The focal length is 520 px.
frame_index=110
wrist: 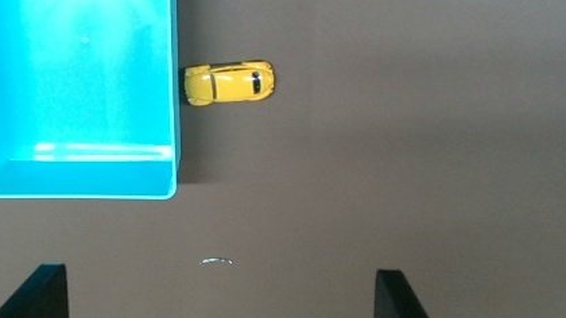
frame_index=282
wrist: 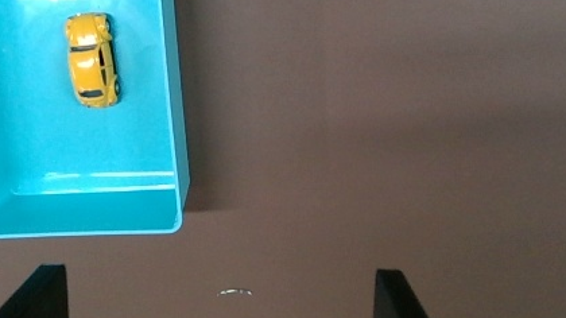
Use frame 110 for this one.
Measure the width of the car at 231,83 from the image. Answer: 0.045m
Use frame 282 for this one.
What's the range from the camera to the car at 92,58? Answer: 0.559m
